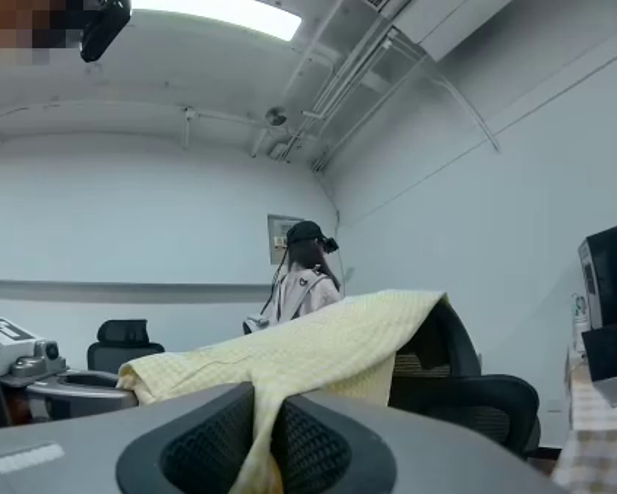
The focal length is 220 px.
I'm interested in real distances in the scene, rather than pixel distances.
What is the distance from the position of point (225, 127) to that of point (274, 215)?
3.744ft

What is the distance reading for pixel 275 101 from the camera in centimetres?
221.6

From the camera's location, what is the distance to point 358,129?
2548 mm

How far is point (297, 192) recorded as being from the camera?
105.91 inches

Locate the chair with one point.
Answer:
[472,366]

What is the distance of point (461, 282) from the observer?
161.5 centimetres

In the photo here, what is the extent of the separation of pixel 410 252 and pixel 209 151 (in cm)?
233.6

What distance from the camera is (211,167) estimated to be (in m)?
2.221

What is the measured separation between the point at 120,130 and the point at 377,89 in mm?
2785

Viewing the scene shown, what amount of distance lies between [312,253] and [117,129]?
8.347 ft

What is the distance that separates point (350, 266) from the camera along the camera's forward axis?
2655 mm

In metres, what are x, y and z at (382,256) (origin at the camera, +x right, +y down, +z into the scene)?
(0.759, 0.088, 2.291)

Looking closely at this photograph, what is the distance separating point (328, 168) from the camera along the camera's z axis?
3.029 meters

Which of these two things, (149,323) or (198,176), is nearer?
(149,323)

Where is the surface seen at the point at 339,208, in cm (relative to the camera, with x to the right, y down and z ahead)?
(39.8, -48.8, 283.8)

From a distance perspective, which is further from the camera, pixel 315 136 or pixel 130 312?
pixel 315 136

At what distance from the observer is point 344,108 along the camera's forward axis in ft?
8.127

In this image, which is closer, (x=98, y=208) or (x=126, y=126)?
(x=98, y=208)
